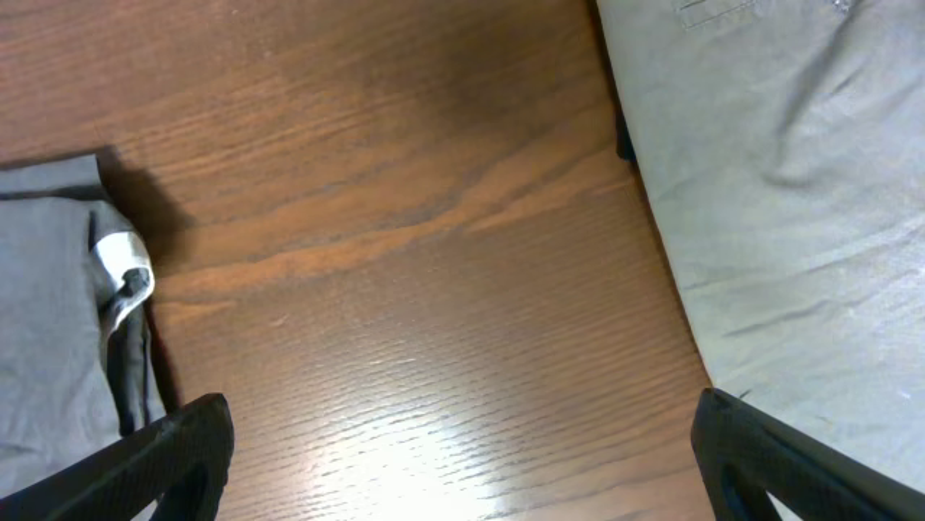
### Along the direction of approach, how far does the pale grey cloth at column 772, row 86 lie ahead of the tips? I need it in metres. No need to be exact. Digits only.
0.17

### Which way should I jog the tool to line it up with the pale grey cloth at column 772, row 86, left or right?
right

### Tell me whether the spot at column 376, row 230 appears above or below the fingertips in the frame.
above

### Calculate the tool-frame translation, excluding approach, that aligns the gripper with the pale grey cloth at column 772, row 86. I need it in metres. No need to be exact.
right by 0.15, up by 0.05

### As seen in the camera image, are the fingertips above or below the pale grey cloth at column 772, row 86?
below

